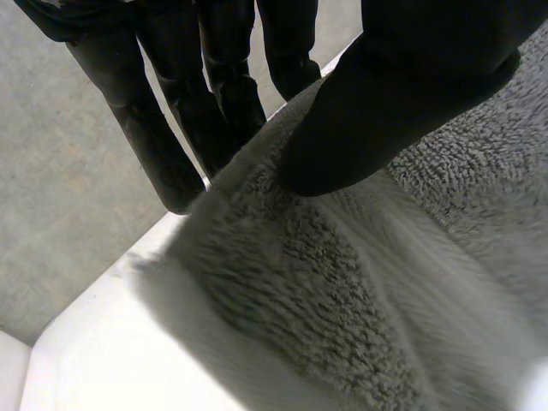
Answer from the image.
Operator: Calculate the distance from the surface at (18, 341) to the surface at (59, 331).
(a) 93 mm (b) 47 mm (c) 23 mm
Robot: (a)
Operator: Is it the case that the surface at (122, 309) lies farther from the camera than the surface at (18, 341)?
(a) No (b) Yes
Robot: (a)
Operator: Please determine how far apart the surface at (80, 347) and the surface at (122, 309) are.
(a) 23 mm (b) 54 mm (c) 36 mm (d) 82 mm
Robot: (d)
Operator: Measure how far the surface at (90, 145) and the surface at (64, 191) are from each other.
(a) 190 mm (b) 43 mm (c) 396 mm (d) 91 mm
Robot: (d)
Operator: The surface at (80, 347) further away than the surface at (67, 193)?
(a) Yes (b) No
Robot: (b)
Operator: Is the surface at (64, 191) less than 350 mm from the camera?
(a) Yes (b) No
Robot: (b)
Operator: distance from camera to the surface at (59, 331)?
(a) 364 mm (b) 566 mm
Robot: (b)
